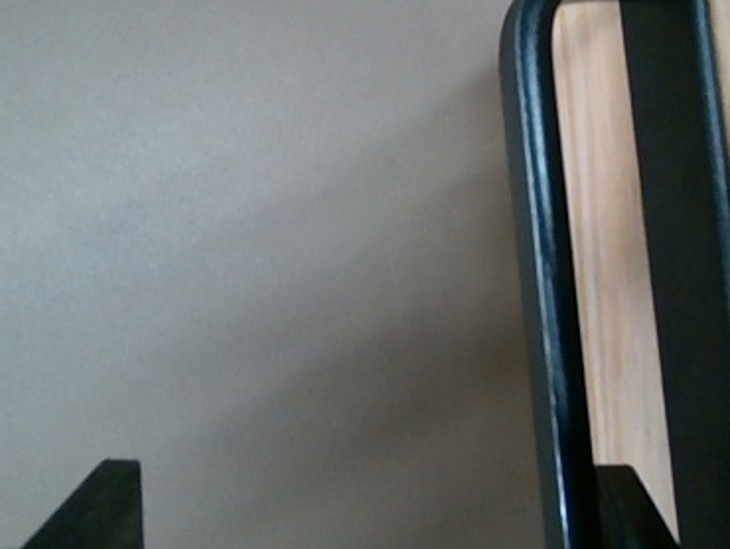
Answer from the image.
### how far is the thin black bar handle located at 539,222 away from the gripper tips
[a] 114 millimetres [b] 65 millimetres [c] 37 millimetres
b

